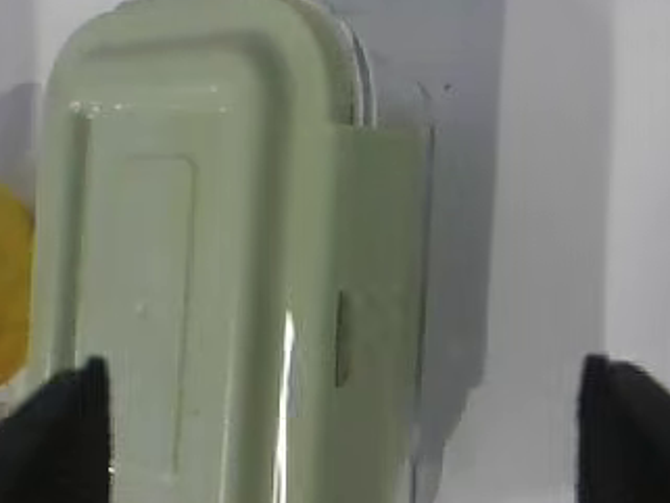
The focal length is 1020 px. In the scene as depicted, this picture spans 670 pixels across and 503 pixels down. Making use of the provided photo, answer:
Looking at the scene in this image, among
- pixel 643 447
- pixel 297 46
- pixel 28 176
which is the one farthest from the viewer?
pixel 28 176

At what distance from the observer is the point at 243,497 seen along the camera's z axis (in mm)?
206

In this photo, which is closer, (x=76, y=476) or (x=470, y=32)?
(x=76, y=476)

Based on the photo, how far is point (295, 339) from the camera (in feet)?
0.663

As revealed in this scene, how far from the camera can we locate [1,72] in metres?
0.388

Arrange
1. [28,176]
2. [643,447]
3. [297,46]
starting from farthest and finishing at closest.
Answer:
[28,176]
[297,46]
[643,447]

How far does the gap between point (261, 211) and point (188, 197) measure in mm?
22

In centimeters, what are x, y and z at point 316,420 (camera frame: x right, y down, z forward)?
(-0.4, 3.3, 20.1)

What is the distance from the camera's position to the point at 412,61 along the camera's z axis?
254mm

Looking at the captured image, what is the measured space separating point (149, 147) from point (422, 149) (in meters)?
0.062

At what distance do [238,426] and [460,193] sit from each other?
7.9 centimetres

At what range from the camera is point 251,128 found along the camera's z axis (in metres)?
0.208

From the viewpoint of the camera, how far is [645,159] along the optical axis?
212 mm

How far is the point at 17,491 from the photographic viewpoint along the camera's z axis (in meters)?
0.090

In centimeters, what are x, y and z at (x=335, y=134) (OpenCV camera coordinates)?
(0.0, -2.3, 20.1)

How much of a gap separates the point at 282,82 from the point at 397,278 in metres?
0.047

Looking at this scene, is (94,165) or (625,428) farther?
(94,165)

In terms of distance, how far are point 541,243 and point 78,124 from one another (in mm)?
115

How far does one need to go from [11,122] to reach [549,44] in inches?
8.97

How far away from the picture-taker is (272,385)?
0.204 metres

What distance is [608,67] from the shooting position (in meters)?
0.218

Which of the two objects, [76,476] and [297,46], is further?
[297,46]

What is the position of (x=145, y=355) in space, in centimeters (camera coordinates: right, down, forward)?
(-4.2, 2.3, 22.8)
